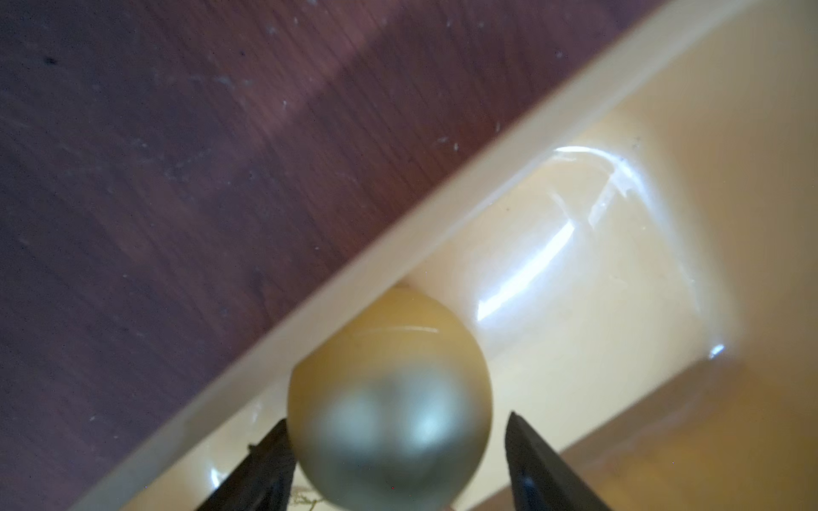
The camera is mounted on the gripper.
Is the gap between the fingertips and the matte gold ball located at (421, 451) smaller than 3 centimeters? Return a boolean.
True

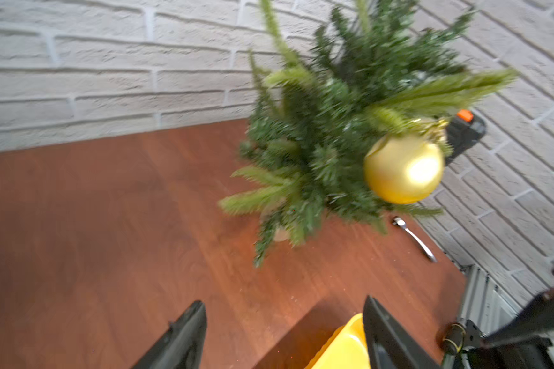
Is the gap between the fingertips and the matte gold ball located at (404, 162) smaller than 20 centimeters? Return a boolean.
True

